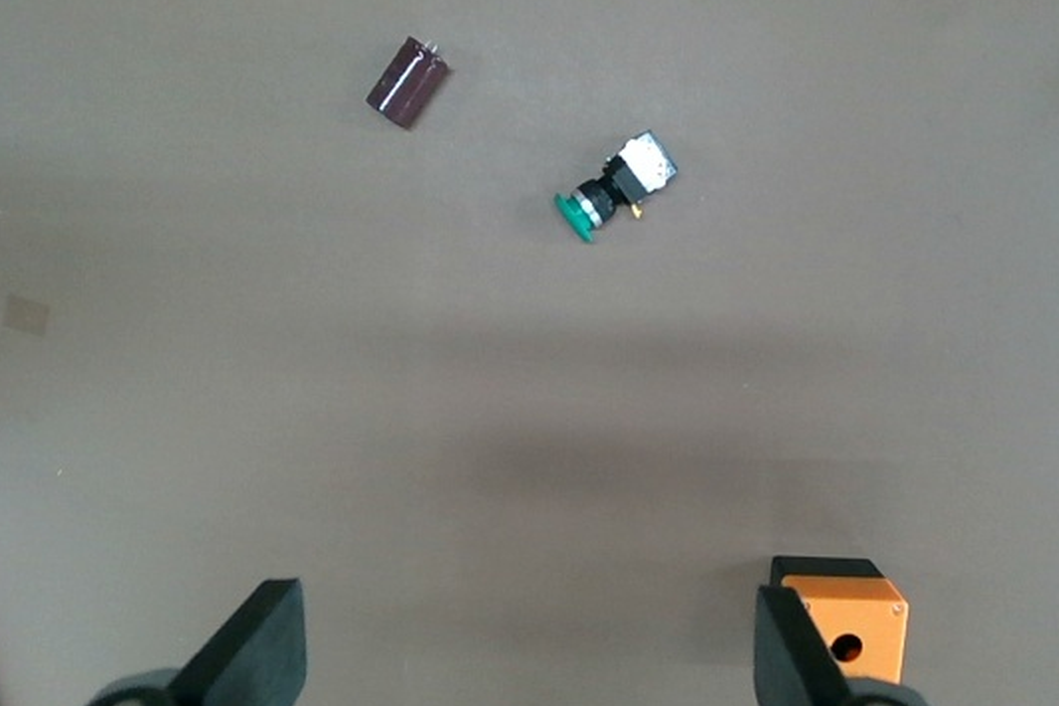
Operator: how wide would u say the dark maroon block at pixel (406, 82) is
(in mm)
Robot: 33 mm
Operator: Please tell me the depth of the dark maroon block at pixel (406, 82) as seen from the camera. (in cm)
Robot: 49.3 cm
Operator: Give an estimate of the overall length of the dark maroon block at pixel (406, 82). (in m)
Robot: 0.053 m
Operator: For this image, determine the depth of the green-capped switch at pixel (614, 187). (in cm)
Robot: 50.2 cm
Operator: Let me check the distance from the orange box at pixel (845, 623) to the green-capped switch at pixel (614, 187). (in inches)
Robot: 12.9 in
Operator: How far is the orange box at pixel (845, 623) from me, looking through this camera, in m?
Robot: 0.510 m
